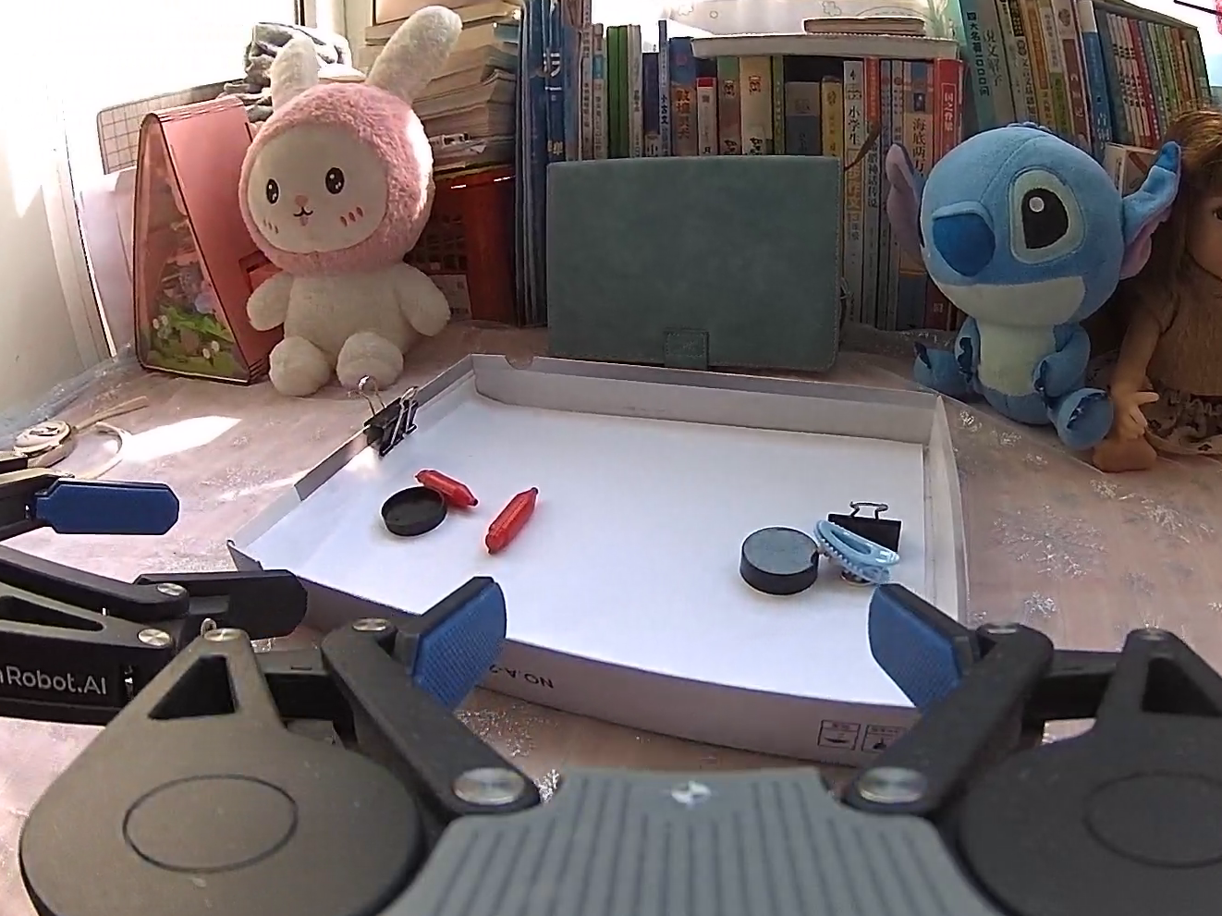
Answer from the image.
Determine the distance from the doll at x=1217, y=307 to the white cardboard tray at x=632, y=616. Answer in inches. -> Somewhere around 15.8in.
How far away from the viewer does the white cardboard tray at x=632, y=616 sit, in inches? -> Depth: 10.7in.
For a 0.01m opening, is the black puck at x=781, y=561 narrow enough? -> no
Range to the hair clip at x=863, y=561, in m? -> Roughly 0.278m from the viewpoint.
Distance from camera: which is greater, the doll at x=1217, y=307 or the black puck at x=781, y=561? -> My answer is the doll.
